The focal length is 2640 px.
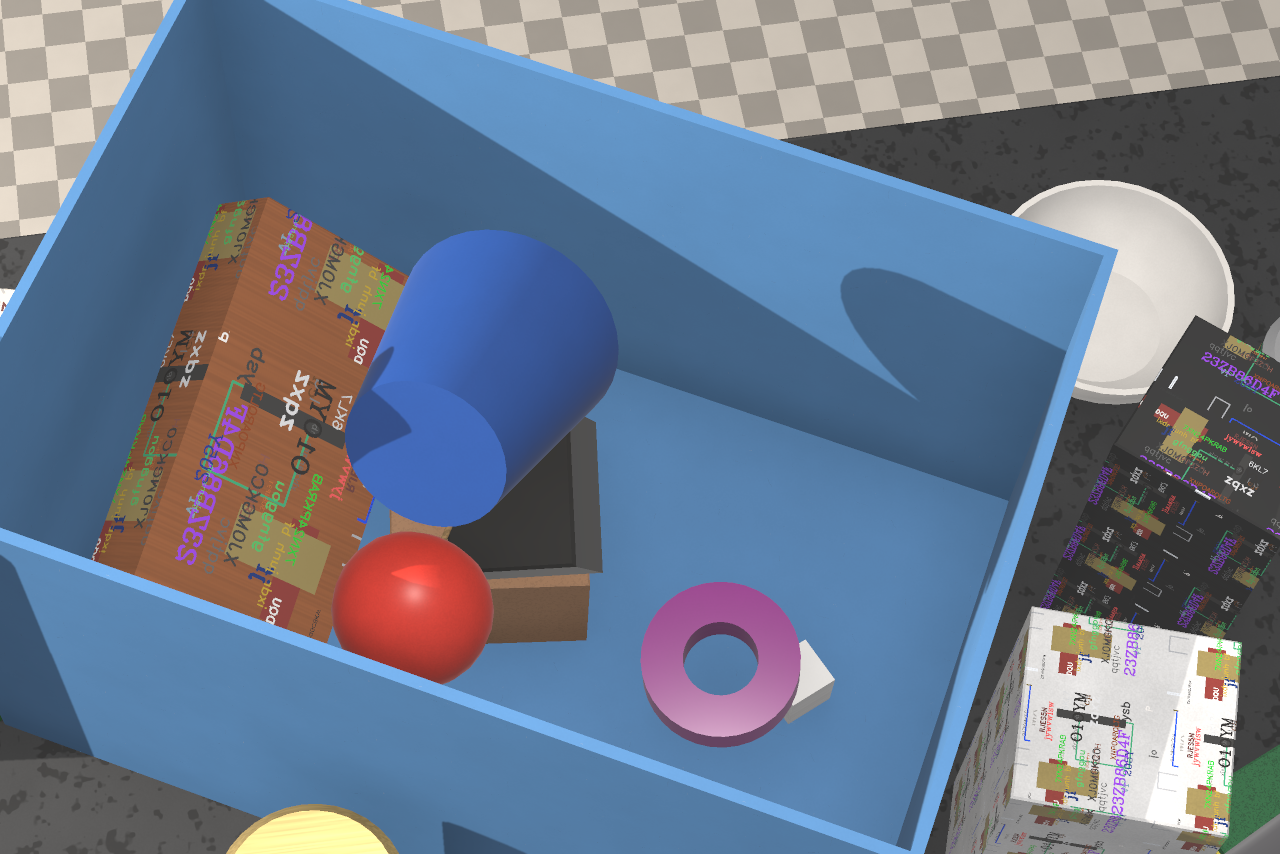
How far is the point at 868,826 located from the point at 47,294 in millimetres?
409

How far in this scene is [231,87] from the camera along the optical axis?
1121 millimetres

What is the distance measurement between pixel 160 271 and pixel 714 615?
0.907ft

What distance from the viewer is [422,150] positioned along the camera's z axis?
3.644 ft

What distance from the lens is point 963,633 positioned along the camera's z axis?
45.84 inches

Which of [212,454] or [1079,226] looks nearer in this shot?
[212,454]

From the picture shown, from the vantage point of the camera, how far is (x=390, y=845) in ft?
3.285

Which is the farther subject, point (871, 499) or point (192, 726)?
point (871, 499)

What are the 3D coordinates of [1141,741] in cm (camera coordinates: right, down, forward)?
(17.9, 11.2, 94.1)

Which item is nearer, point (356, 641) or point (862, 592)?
point (356, 641)

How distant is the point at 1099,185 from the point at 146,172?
0.447 meters

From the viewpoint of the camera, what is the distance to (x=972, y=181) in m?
1.276

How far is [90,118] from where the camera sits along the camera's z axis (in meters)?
2.169

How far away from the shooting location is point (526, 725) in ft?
2.973

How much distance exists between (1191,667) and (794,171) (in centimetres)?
24.4

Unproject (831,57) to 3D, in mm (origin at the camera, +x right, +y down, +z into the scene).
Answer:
(162, -312, 2228)

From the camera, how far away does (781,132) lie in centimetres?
219.1
